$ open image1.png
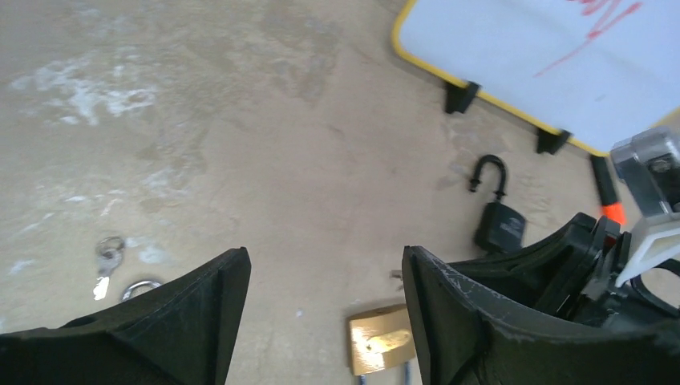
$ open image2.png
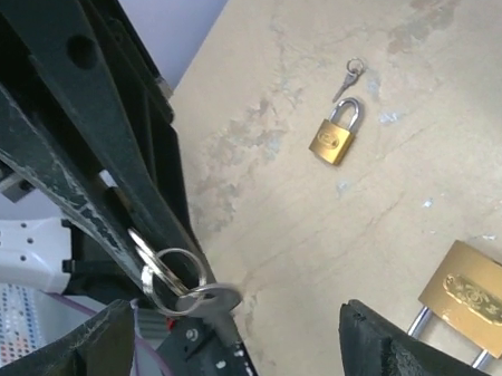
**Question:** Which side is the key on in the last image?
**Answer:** Right.

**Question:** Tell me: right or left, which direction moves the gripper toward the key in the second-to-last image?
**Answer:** Left.

